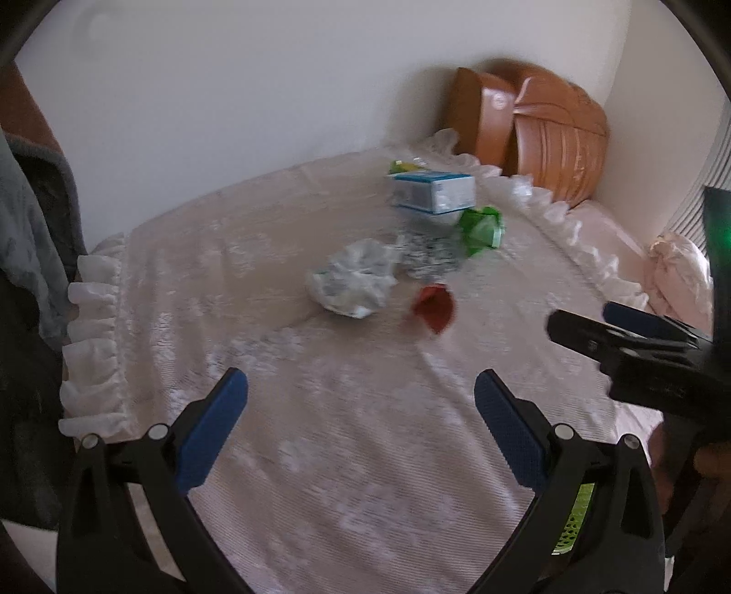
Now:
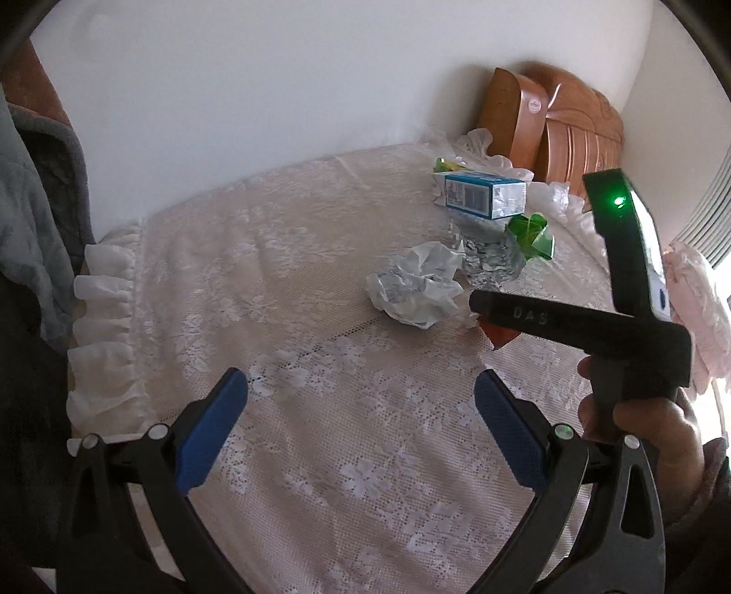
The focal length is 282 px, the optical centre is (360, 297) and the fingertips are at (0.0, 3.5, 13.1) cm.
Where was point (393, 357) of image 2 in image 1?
[330, 345]
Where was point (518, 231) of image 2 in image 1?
[466, 224]
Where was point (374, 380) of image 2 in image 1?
[312, 366]
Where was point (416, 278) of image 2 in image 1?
[350, 273]
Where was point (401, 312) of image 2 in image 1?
[337, 304]
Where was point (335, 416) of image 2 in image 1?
[277, 397]
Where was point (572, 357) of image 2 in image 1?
[525, 346]
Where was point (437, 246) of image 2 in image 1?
[371, 242]
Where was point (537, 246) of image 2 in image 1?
[479, 236]
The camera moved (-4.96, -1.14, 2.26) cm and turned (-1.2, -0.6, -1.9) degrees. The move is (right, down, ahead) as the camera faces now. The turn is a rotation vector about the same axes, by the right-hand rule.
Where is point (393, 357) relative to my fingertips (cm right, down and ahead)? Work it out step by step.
Same point in image 1: (330, 345)
Lens distortion: small
Corrected for the turn = (330, 345) rotated by (1.2, 0.6, 1.9) degrees = (332, 338)
Disparity in x = 332 - 393 = -61 px
Pixels from centre = 332 - 360 = -28 px
Depth = (focal length · move right - pixels from centre · move ahead) / disparity = (282 · (-4.96) - (-28) · 2.26) / (-61) = (-1398.72 - (-63.28)) / (-61) = -1335.44 / (-61) = 21.9 cm
Right of the camera = (x - centre x) · depth / focal length = (393 - 360) · 21.9 / 282 = 2.6 cm
Down from the camera = (y - centre y) · depth / focal length = (357 - 297) · 21.9 / 282 = 4.7 cm
From the fingertips = (right, down, depth) - fingertips = (2.6, 4.7, 21.9) - (0.0, 3.5, 13.1) = (2.6, 1.2, 8.8) cm
Between the fingers? no
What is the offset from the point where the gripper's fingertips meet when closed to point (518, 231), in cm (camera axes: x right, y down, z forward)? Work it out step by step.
Same point in image 1: (466, 224)
Lens distortion: too large to triangulate
Estimated depth ≈ 28.3 cm
Right of the camera ≈ 18.4 cm
Down from the camera ≈ -7.6 cm
From the fingertips = (right, down, depth) - fingertips = (18.4, -7.6, 28.3) - (0.0, 3.5, 13.1) = (18.4, -11.1, 15.2) cm
Between the fingers? no
